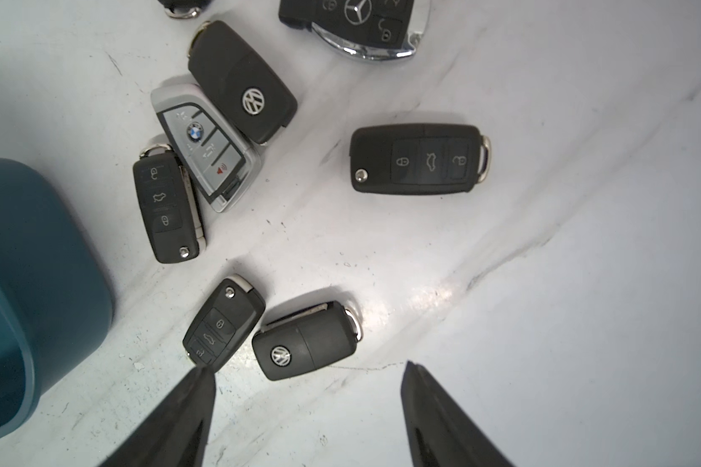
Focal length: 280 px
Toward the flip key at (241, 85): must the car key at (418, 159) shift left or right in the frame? Left
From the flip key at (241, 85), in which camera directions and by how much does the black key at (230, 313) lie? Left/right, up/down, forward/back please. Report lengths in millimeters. Left: 12 mm, down: 120 mm, forward: 24 mm
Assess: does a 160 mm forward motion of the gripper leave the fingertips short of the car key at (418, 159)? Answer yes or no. No
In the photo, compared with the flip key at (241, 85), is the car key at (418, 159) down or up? Down
